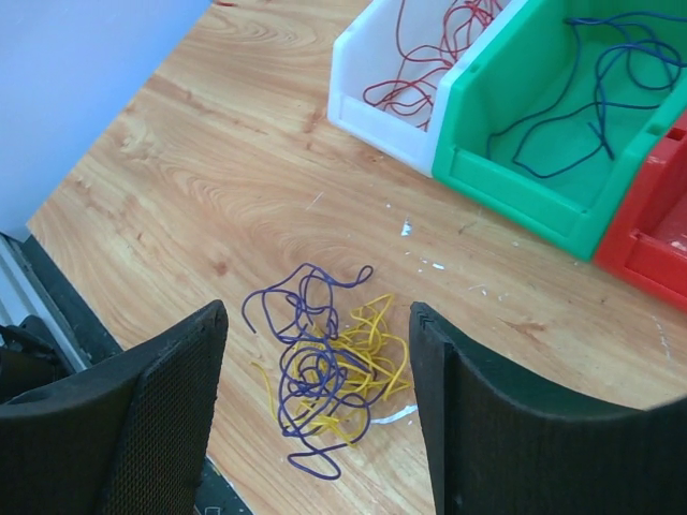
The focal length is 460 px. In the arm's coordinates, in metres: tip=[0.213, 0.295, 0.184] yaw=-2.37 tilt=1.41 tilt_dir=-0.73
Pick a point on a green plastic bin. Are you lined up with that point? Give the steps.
Green plastic bin: pixel (510, 85)
Where the gripper would land if it went straight down: (440, 416)
Gap right in the image: about 0.084 m
Gap up in the image: about 0.204 m
Image right, in the arm's axes = (cos(yaw), sin(yaw)) = (cos(-2.37), sin(-2.37)) = (-0.717, -0.697)
Image up, in the arm's axes = (-sin(yaw), cos(yaw)) = (0.697, -0.717)
Move = gap right * image right + gap up * image up = 0.084 * (-0.717, -0.697) + 0.204 * (0.697, -0.717) = (0.082, -0.205) m
Goal = tip + move = (0.213, 0.295) + (0.082, -0.205) = (0.295, 0.090) m
Length of the move = sqrt(0.082^2 + (-0.205)^2) = 0.221 m
Lined up (within 0.02 m)? 0.221 >= 0.02, so no
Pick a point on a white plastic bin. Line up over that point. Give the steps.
White plastic bin: pixel (365, 50)
Where the gripper would land if it went straight down: (440, 416)
Gap right in the image: about -0.014 m
Gap up in the image: about 0.274 m
Image right, in the arm's axes = (cos(yaw), sin(yaw)) = (cos(-2.37), sin(-2.37)) = (-0.717, -0.697)
Image up, in the arm's axes = (-sin(yaw), cos(yaw)) = (0.697, -0.717)
Move = gap right * image right + gap up * image up = -0.014 * (-0.717, -0.697) + 0.274 * (0.697, -0.717) = (0.201, -0.187) m
Goal = tip + move = (0.213, 0.295) + (0.201, -0.187) = (0.414, 0.108) m
Length of the move = sqrt(0.201^2 + (-0.187)^2) = 0.275 m
Lined up already (within 0.02 m)? 0.275 >= 0.02, so no
